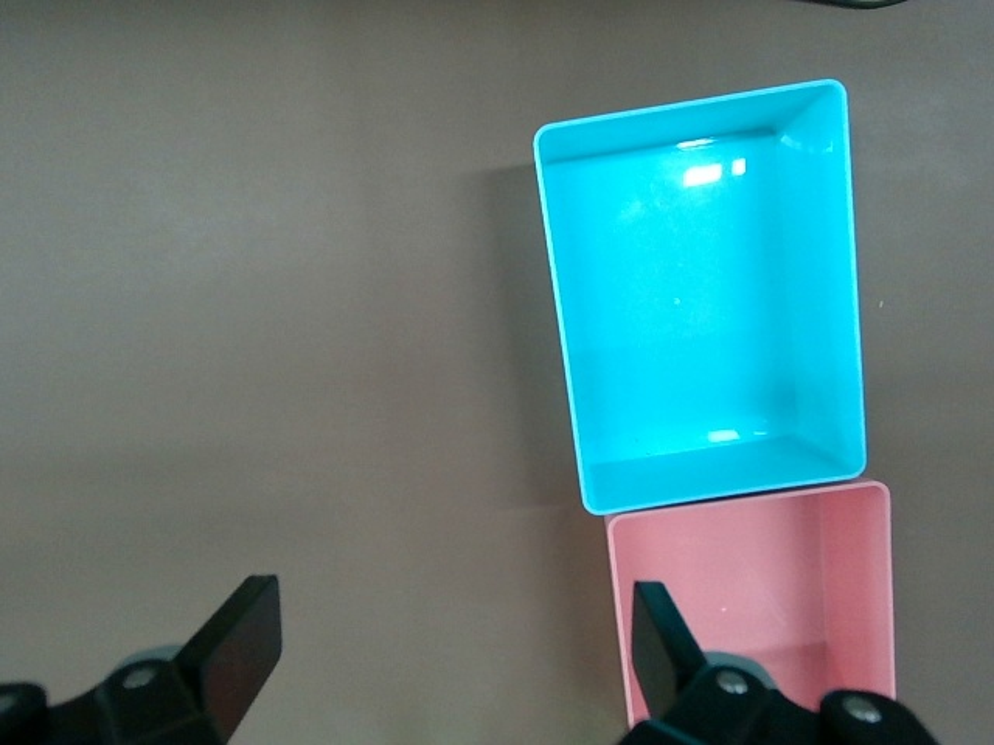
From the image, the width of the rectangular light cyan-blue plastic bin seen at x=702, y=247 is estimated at 25.1 cm.
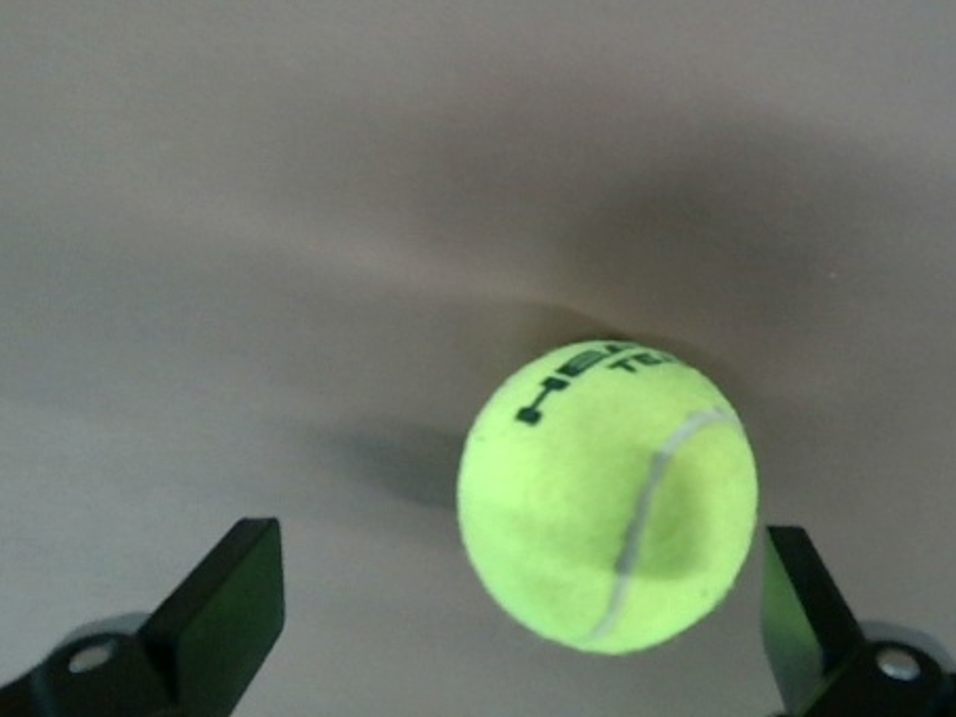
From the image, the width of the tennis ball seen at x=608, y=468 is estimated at 6.2 cm.
